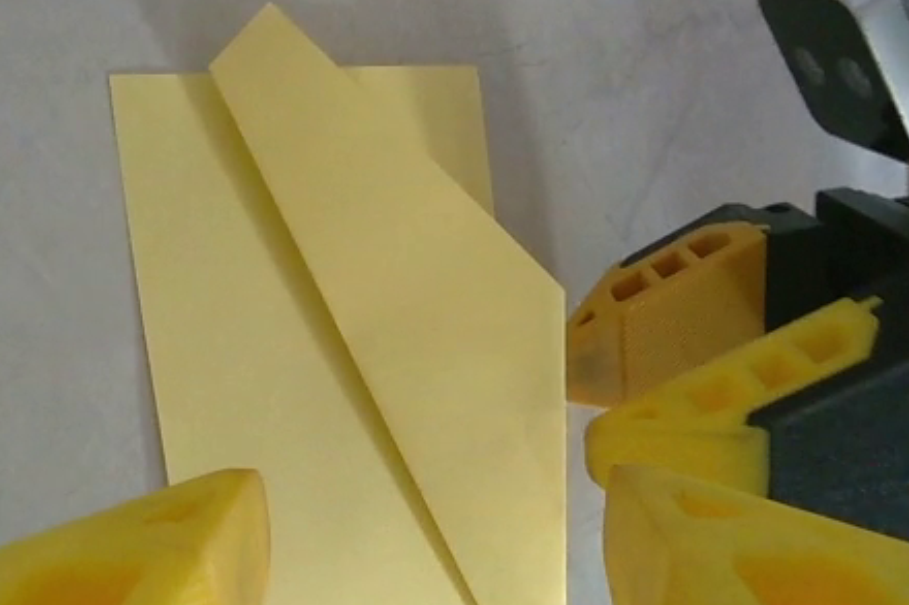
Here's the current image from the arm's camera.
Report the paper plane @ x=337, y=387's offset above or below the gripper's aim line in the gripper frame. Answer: Down by 0.040 m
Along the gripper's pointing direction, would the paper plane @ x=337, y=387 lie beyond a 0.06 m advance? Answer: Yep
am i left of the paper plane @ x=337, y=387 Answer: Nope
